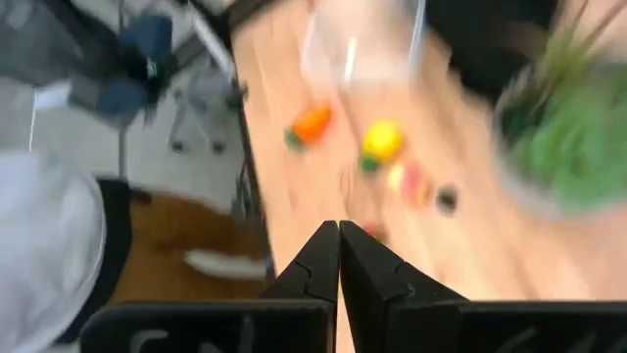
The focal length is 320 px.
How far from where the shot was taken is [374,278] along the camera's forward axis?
0.220ft

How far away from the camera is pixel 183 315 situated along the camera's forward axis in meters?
0.035

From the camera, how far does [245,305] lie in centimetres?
3.5

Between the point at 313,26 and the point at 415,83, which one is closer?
the point at 415,83

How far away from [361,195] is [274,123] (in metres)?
0.223

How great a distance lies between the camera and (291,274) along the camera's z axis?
0.068 meters

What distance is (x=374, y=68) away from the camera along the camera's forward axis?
19.93 inches

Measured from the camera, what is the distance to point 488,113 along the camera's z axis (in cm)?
41.1

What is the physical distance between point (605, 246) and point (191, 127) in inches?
75.19

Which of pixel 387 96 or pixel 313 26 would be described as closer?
pixel 387 96

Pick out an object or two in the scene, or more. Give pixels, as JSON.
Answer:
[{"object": "clear tupperware", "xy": [362, 44]}]

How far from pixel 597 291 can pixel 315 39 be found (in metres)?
0.530

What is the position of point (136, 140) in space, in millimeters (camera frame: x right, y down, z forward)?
(-1199, -261, 2158)

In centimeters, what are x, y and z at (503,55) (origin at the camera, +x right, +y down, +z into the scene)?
(22.6, -14.7, 37.4)

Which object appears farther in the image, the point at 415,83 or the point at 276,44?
the point at 276,44

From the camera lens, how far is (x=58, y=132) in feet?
8.291

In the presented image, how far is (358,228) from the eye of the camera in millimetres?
98

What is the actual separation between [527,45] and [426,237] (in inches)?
10.23
